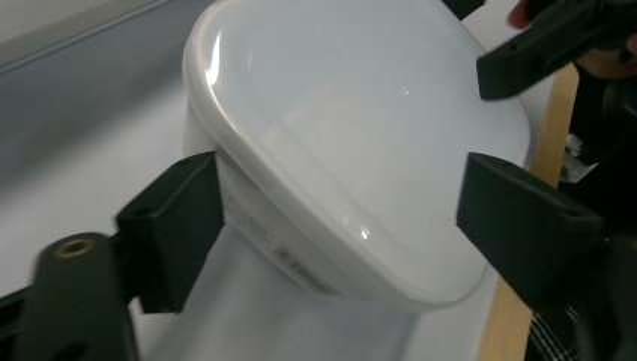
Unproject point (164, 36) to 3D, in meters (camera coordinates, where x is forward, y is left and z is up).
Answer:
(0.171, 0.082, 0.076)

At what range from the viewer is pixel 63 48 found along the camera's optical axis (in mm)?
147

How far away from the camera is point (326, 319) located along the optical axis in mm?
139

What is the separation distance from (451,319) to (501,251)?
90 millimetres

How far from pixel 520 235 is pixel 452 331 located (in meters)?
0.099

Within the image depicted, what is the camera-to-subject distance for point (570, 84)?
14.29 inches

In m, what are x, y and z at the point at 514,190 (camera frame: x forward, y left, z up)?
(0.083, -0.050, -0.002)

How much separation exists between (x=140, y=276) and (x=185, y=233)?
1.3 centimetres

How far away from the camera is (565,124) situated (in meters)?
0.319

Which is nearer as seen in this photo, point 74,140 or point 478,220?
point 478,220

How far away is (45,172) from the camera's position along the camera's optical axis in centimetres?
12.4

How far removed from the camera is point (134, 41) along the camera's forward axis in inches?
6.42

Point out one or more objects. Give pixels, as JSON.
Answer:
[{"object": "box", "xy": [353, 142]}]

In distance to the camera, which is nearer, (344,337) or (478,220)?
(478,220)

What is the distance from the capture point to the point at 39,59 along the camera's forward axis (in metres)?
0.141

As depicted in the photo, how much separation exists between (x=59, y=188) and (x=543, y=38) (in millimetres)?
187

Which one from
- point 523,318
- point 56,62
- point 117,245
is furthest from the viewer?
point 523,318

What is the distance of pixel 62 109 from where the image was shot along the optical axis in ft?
0.447
